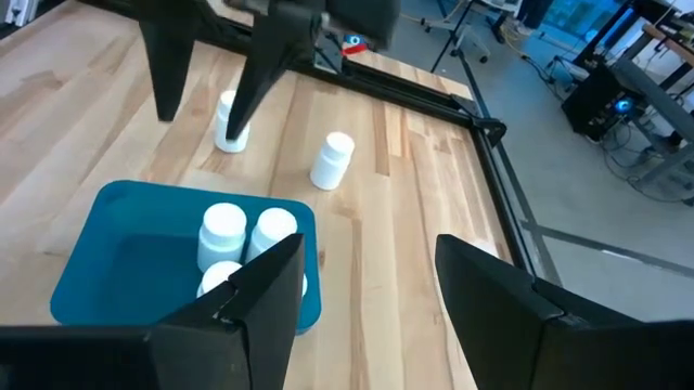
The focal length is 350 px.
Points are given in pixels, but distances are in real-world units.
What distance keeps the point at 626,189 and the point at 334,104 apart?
3052mm

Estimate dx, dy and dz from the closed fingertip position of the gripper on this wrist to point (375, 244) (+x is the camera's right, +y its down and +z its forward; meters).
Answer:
(0.028, 0.045, 0.329)

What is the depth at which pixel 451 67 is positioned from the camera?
3.14 metres

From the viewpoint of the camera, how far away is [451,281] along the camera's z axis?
0.10 meters

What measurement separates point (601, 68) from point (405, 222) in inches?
139.24

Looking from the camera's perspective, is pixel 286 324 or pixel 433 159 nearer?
pixel 286 324

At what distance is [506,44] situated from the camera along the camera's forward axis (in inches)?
160.75

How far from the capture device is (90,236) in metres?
0.27

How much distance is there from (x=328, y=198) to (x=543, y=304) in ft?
1.31

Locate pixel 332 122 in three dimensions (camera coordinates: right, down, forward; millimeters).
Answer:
(-20, -113, 571)

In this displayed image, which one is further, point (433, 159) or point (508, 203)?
point (433, 159)

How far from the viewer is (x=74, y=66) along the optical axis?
1.521 ft

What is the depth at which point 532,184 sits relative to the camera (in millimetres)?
2315

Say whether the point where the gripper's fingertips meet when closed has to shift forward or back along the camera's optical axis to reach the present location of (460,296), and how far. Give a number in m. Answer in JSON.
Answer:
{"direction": "back", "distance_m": 0.017}

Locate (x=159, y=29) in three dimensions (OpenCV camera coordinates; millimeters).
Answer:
(-100, -89, 190)

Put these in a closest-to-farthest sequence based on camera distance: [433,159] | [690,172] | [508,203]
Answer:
1. [508,203]
2. [433,159]
3. [690,172]

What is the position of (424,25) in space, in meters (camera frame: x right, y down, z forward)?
(0.820, -1.723, 3.616)

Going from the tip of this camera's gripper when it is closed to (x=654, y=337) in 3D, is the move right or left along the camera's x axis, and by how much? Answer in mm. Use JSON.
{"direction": "right", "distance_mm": 28}

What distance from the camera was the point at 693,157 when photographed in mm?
2564

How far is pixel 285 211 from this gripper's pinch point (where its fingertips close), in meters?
0.23

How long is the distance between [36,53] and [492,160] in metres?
0.70

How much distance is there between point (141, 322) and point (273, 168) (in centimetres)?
23.3

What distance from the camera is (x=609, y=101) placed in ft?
9.50

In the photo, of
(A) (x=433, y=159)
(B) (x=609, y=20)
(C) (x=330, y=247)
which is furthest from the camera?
(B) (x=609, y=20)

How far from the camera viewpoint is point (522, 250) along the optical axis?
497mm

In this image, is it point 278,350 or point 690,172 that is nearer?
point 278,350

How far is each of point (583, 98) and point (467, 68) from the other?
3.458 feet
